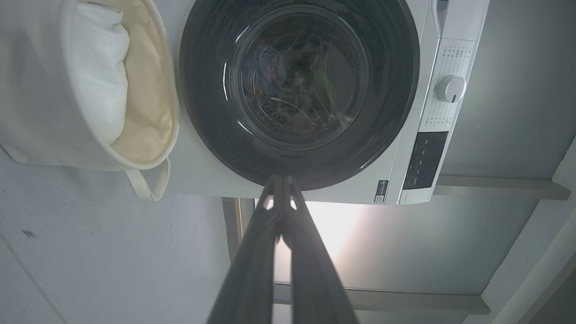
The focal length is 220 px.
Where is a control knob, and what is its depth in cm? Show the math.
Pixel: (451, 89)
Edges: (436, 87), (464, 90)
Size in the image = sqrt((464 - 436)^2 + (90 - 87)^2) = 28 px
Actual size: about 5.7 cm
Distance from the camera = focal length * actual size / size in the image = 220 * 5.7 / 28 = 44.8 cm
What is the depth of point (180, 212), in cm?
95.0
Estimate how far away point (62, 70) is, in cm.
24.2
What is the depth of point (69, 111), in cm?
27.1
